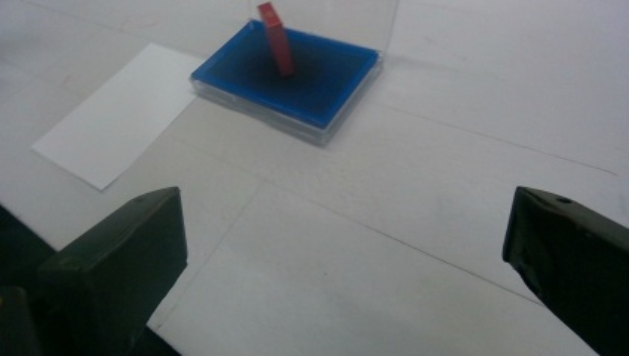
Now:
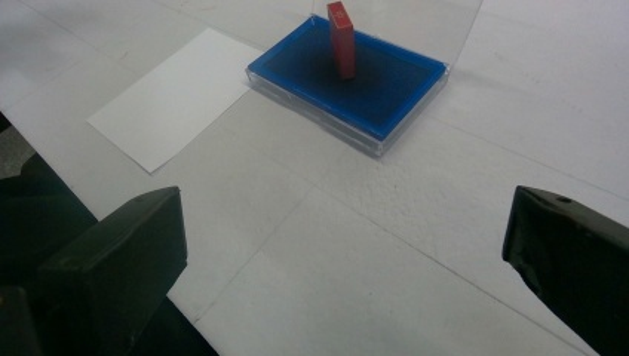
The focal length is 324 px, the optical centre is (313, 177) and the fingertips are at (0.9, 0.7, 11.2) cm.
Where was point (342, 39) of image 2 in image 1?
[275, 37]
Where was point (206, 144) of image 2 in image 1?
[157, 155]
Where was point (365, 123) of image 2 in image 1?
[308, 115]
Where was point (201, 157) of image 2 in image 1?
[151, 168]
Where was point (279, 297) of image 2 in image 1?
[239, 291]
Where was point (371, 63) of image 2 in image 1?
[309, 58]
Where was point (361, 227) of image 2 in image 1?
[312, 213]
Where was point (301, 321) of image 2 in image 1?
[262, 310]
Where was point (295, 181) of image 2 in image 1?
[247, 179]
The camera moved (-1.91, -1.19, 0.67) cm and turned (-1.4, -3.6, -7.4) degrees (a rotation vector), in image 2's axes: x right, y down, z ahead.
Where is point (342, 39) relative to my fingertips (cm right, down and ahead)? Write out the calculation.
Same point in image 1: (275, 37)
Lens distortion: small
Without the rotation = (275, 37) rotated by (1.4, 3.6, 7.4) degrees = (314, 26)
Shift in x = 314 − 342 = -28 px
Pixels from centre = 314 − 313 = 1 px
Depth = (focal length × move right − pixels from centre × move ahead) / shift = (324 × (-1.91) − 1 × 0.67) / (-28) = (-618.84 − 0.67) / (-28) = -619.51 / (-28) = 22.1 cm
Right of the camera = (x − centre x) × depth / focal length = (342 − 313) × 22.1 / 324 = 2.0 cm
Down from the camera = (y − centre y) × depth / focal length = (39 − 177) × 22.1 / 324 = -9.4 cm
Offset = (right, down, depth) − fingertips = (2.0, -9.4, 22.1) − (0.9, 0.7, 11.2) = (1.1, -10.1, 10.9) cm
Would closing now pinch that exact spot? no
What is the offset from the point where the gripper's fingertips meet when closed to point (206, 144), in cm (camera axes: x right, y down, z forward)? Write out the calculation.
Same point in image 1: (157, 155)
Lens distortion: small
Without the rotation = (157, 155) rotated by (1.4, 3.6, 7.4) degrees = (185, 130)
Shift in x = 185 − 206 = -21 px
Pixels from centre = 185 − 313 = -128 px
Depth = (focal length × move right − pixels from centre × move ahead) / shift = (324 × (-1.91) − (-128) × 0.67) / (-21) = (-618.84 − (-85.76)) / (-21) = -533.08 / (-21) = 25.4 cm
Right of the camera = (x − centre x) × depth / focal length = (206 − 313) × 25.4 / 324 = -8.4 cm
Down from the camera = (y − centre y) × depth / focal length = (144 − 177) × 25.4 / 324 = -2.6 cm
Offset = (right, down, depth) − fingertips = (-8.4, -2.6, 25.4) − (0.9, 0.7, 11.2) = (-9.3, -3.3, 14.2) cm
Would closing now pinch that exact spot? no
